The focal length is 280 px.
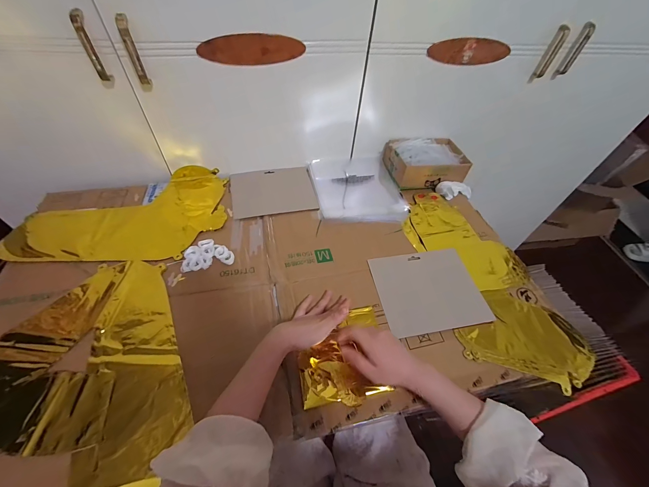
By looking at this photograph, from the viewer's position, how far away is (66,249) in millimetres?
550

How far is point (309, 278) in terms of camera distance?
53.7 cm

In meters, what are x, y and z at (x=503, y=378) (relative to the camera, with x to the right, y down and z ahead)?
(0.293, 0.221, 0.456)

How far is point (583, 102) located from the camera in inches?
34.99

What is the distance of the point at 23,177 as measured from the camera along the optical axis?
655mm

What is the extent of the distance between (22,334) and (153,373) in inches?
9.50

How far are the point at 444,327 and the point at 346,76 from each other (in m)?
0.561

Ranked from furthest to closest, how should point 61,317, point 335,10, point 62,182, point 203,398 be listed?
point 62,182 > point 335,10 > point 61,317 > point 203,398

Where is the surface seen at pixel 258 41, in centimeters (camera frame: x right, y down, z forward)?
(-12.4, -37.7, 51.9)

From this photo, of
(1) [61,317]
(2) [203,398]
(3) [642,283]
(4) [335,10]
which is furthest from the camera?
(3) [642,283]

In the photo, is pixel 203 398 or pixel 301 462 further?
pixel 301 462

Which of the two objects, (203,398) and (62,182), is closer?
(203,398)

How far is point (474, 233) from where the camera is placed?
25.12 inches

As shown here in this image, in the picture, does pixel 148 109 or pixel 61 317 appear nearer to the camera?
pixel 61 317

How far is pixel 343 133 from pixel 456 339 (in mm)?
541

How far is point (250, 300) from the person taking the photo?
19.70 inches

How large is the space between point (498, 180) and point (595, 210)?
1.693ft

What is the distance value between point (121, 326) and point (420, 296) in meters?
0.516

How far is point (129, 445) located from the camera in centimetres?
36.2

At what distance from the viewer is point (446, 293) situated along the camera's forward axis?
20.91 inches

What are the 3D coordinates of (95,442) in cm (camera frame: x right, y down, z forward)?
(-29.7, 25.7, 36.0)

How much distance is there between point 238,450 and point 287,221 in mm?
418

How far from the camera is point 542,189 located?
1.185 meters
